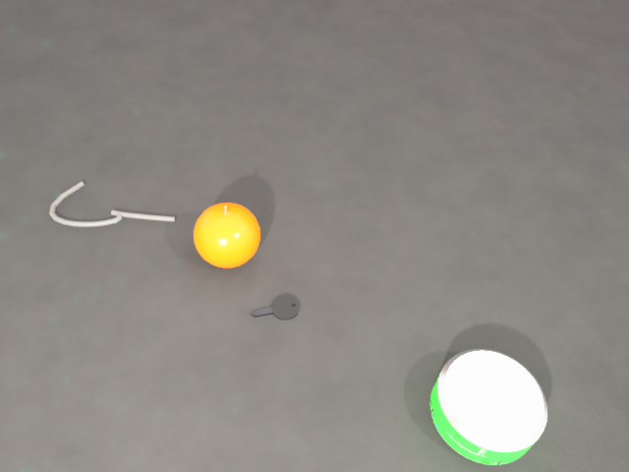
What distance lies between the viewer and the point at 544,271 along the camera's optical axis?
56.6cm

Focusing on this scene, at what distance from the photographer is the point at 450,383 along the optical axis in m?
0.438

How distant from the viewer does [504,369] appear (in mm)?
450

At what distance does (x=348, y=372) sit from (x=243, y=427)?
9.8cm

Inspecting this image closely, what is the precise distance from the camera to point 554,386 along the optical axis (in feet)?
1.581

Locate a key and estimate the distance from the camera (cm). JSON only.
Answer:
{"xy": [280, 308], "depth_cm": 51.1}

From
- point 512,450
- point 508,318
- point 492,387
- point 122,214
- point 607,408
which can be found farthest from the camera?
point 122,214

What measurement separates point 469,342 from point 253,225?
22.2 cm

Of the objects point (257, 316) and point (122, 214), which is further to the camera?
point (122, 214)

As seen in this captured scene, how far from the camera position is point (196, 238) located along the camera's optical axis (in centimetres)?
51.4

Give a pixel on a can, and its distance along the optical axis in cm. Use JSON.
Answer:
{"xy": [487, 406], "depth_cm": 42.8}

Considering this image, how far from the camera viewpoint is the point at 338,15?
2.900 feet

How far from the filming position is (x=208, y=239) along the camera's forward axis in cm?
50.2

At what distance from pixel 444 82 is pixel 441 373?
18.51 inches

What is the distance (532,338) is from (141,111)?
1.673ft

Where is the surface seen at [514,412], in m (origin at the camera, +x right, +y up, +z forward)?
(0.151, -0.133, 0.426)

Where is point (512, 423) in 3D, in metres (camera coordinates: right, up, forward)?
(0.148, -0.140, 0.420)

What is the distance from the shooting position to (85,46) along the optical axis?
30.49 inches

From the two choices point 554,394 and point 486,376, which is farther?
point 554,394
